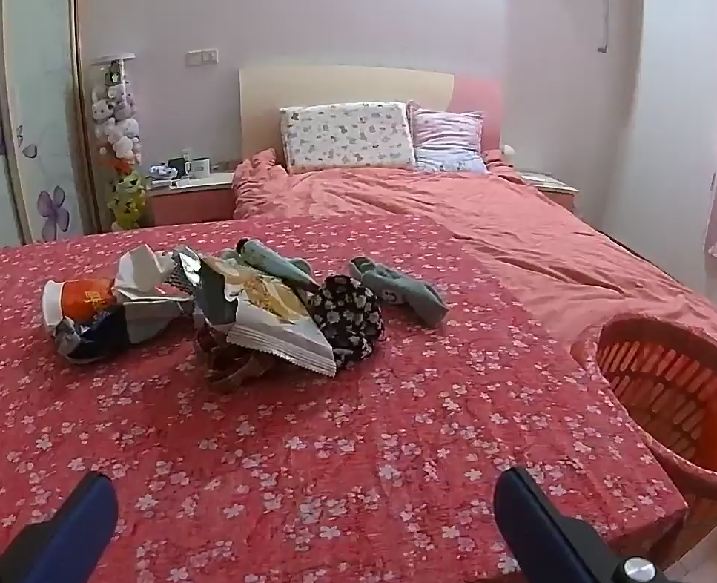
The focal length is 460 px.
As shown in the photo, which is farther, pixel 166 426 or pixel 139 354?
pixel 139 354

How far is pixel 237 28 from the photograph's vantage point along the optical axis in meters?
2.042

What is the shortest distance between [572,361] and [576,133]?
2.901 meters

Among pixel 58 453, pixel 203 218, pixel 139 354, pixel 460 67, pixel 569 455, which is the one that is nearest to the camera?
pixel 58 453

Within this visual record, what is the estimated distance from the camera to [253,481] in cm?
23.5

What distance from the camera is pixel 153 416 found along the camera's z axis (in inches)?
10.85

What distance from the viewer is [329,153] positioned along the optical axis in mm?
2142

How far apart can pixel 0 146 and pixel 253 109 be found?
1260mm

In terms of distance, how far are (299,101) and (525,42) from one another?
4.756 ft

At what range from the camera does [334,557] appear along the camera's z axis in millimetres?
194

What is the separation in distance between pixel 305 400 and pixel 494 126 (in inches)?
100.74

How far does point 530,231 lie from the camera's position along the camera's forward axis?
1561mm

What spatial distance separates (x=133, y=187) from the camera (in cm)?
208.7

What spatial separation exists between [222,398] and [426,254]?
13.65 inches

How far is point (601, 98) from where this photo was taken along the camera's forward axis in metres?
2.624

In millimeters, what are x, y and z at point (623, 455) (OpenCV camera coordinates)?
(188, 105, 265)

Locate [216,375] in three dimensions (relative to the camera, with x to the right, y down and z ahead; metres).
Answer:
(-0.097, 0.057, 0.298)

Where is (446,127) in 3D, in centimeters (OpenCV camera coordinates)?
(48.8, -89.2, 234.5)

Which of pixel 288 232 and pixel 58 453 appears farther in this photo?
pixel 288 232

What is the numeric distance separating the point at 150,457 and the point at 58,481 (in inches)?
2.46

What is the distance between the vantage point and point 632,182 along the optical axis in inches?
106.53

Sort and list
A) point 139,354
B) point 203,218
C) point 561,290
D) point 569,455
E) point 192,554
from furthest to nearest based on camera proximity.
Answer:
point 203,218 → point 561,290 → point 139,354 → point 569,455 → point 192,554

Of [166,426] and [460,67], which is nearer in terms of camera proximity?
[166,426]
